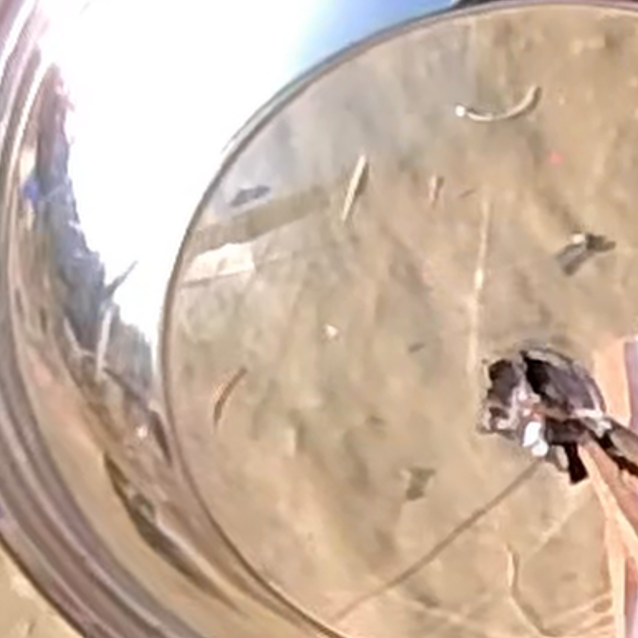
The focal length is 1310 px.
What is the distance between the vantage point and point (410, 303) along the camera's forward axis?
727 millimetres

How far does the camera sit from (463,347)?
71.9 cm

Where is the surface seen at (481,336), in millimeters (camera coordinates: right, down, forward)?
(89, 10, 715)

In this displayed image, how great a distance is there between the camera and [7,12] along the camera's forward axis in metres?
0.293

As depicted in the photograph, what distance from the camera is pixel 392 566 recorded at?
68.8cm

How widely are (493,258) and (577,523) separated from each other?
14.7 centimetres

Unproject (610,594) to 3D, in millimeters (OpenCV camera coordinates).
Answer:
(143, 134, 650)

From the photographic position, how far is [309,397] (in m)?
0.728

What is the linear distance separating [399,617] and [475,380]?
0.418 feet

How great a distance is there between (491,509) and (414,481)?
0.047 metres

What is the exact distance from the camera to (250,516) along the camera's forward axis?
0.712 meters

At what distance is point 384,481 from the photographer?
71.1 centimetres

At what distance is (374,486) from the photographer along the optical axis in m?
0.711

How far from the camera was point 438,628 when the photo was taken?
2.228 feet

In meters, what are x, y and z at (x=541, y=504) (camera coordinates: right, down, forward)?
(0.114, 0.095, 0.678)
